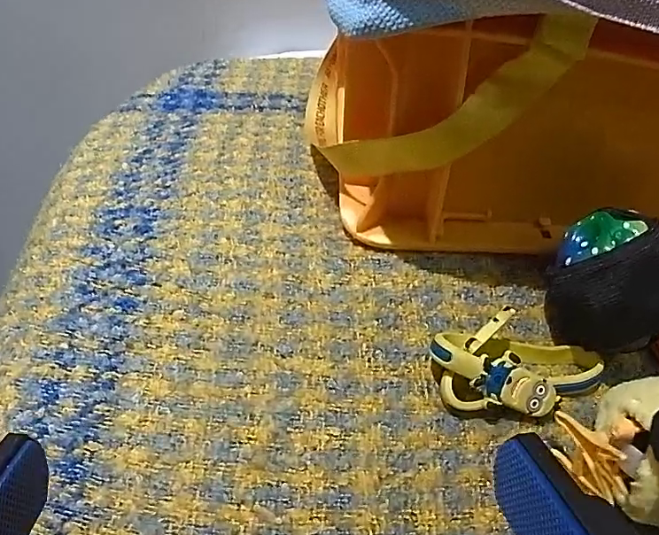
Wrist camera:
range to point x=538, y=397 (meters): 0.189
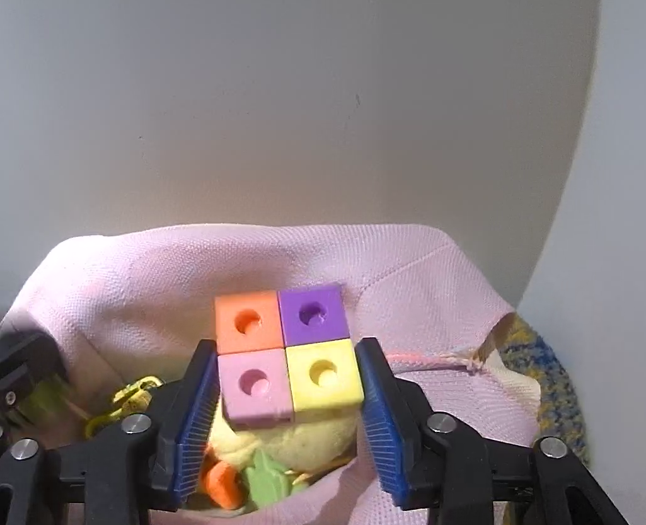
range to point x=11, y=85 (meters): 0.245
